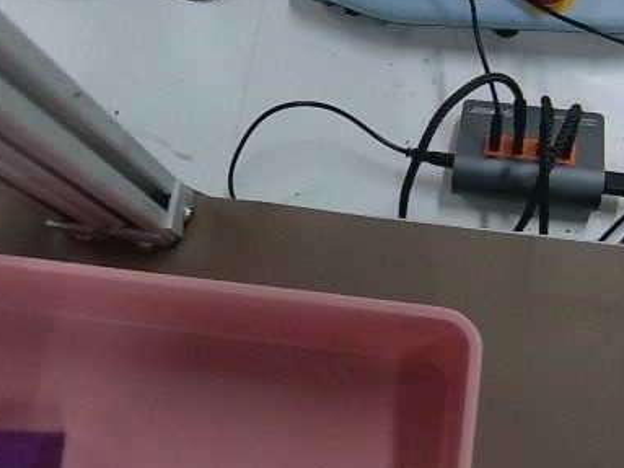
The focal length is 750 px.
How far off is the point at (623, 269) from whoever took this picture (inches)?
About 14.2 in.

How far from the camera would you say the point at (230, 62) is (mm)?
Estimated at 553 mm.

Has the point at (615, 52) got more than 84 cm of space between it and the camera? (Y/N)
N

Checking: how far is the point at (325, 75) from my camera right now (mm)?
Approximately 537 mm.

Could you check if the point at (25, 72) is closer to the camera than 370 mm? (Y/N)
Y

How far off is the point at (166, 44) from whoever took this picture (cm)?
Approximately 56.6 cm.

